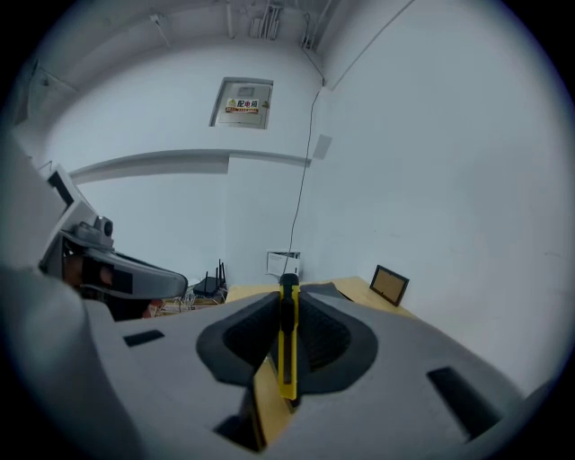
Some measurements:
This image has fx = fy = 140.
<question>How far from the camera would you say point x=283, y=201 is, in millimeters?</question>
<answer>~1080 mm</answer>
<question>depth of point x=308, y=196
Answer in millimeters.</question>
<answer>~1117 mm</answer>
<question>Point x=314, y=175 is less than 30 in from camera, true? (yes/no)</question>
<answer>No</answer>
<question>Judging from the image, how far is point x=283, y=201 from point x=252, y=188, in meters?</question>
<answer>~0.264 m</answer>
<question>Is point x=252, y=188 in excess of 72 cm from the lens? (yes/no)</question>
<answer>Yes</answer>
